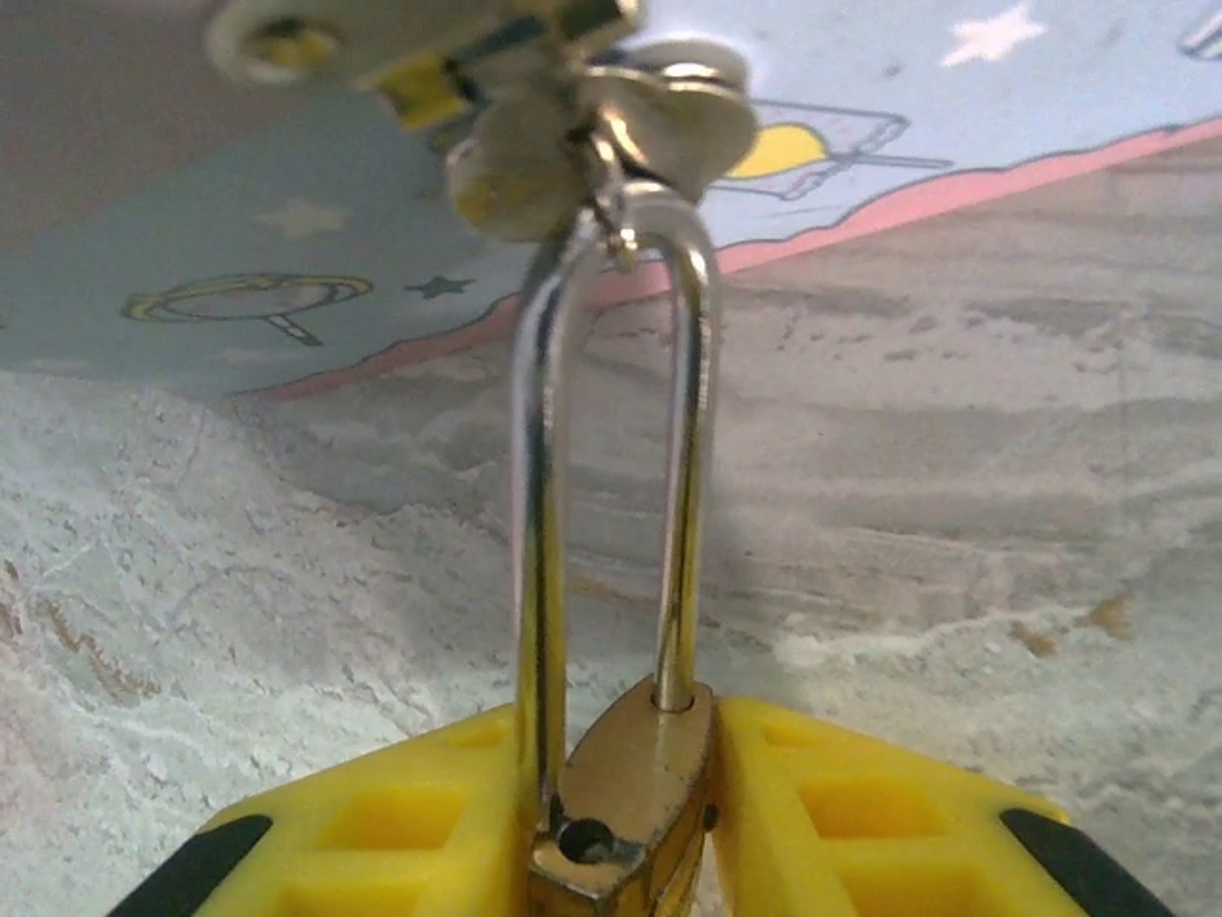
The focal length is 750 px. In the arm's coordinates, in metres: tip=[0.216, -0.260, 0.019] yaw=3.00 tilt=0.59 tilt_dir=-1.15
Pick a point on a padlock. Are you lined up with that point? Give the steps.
Padlock: pixel (621, 824)
Spot straight below the gripper: (630, 741)
Gap right in the image: about 0.008 m
Gap up in the image: about 0.001 m
Image right, in the arm's axes = (cos(yaw), sin(yaw)) = (cos(3.00), sin(3.00)) = (-0.990, 0.141)
Image up, in the arm's axes = (-sin(yaw), cos(yaw)) = (-0.141, -0.990)
Move = gap right * image right + gap up * image up = 0.008 * (-0.990, 0.141) + 0.001 * (-0.141, -0.990) = (-0.008, 0.000) m
Target = tip + move = (0.216, -0.260) + (-0.008, 0.000) = (0.208, -0.260) m
Length of the move = sqrt((-0.008)^2 + 0.000^2) = 0.008 m
Lined up (within 0.02 m)? 0.008 < 0.02, so yes
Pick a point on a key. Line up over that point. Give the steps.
Key: pixel (611, 125)
Spot straight below the gripper: (630, 741)
Gap right in the image: about 0.013 m (measured parallel to the ground, though from here the point appears left of the landing spot)
Gap up in the image: about 0.055 m
Image right, in the arm's axes = (cos(yaw), sin(yaw)) = (cos(3.00), sin(3.00)) = (-0.990, 0.141)
Image up, in the arm's axes = (-sin(yaw), cos(yaw)) = (-0.141, -0.990)
Move = gap right * image right + gap up * image up = 0.013 * (-0.990, 0.141) + 0.055 * (-0.141, -0.990) = (-0.021, -0.053) m
Target = tip + move = (0.216, -0.260) + (-0.021, -0.053) = (0.195, -0.313) m
Length of the move = sqrt((-0.021)^2 + (-0.053)^2) = 0.057 m
Lined up to begin with (within 0.02 m)? 0.057 >= 0.02, so no
